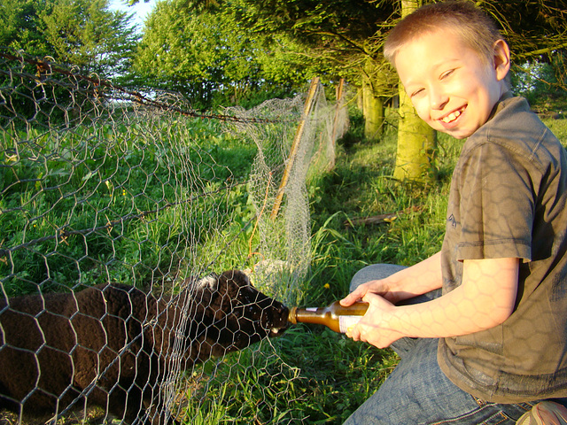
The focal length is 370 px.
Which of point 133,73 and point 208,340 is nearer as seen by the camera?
point 208,340

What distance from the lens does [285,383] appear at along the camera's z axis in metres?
2.20

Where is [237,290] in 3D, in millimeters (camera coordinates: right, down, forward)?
(-260, 447, 2092)

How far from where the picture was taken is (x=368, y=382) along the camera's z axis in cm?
225

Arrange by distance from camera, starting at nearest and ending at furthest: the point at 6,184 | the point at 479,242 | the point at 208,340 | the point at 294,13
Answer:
the point at 479,242 < the point at 208,340 < the point at 6,184 < the point at 294,13

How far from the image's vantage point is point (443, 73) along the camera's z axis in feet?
4.10

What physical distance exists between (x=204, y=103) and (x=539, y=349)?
26.3 meters

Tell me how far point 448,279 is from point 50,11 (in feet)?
112

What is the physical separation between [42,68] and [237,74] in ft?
78.7

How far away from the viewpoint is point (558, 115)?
17266 mm

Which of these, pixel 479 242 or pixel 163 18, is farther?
pixel 163 18

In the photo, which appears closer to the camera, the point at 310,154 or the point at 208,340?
the point at 208,340

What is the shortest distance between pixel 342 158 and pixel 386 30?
10.4 ft

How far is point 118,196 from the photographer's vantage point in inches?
166

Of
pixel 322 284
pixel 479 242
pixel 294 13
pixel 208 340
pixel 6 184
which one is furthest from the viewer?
pixel 294 13

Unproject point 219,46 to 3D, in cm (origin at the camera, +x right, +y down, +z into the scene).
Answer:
(-423, -1093, 2412)

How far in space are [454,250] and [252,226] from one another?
89.0 inches

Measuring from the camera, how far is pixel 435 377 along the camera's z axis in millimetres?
1386

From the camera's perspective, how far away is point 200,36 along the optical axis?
24.7 m

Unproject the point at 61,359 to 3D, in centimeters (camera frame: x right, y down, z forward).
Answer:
(-115, 76, 190)

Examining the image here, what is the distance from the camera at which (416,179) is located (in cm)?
509

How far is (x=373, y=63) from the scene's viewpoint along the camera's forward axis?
592 cm

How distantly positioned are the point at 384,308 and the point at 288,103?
4287 millimetres
